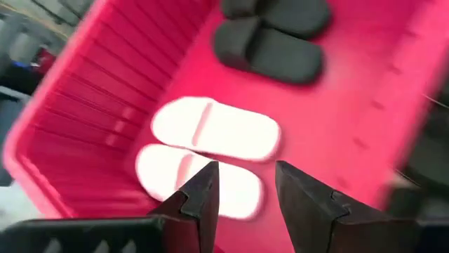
The estimated depth of the flip-flop seen at (200, 125) from the camera is 41 centimetres.
Measured from the camera, the black slide seen at (255, 49) is 42 centimetres away.
Aiming the tool tip at the black slide seen at (255, 49) without moving forward requires 4 centimetres to the right and 5 centimetres up.
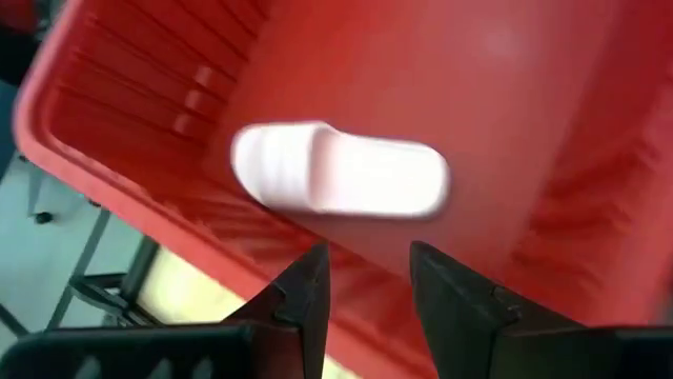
The estimated depth of the bin seen at (524, 83) from the camera is 35 centimetres.
Measured from the camera, the flip-flop seen at (309, 167) is 36 centimetres away.
Aiming the tool tip at the bin seen at (524, 83) without moving forward requires 18 centimetres to the right and 4 centimetres up.
